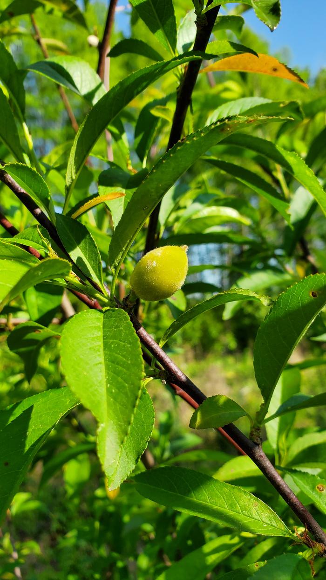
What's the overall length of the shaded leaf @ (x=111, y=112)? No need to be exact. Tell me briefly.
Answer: The length of the shaded leaf @ (x=111, y=112) is about 10 centimeters.
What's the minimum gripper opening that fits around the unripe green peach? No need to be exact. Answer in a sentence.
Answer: Side to side, the width of the unripe green peach is about 2 centimeters.
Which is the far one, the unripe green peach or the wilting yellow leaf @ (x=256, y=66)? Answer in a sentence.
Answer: For the unripe green peach versus the wilting yellow leaf @ (x=256, y=66), the deeper object is the wilting yellow leaf.
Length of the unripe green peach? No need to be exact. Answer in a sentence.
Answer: The span of the unripe green peach along its longest direction is 3 centimeters.
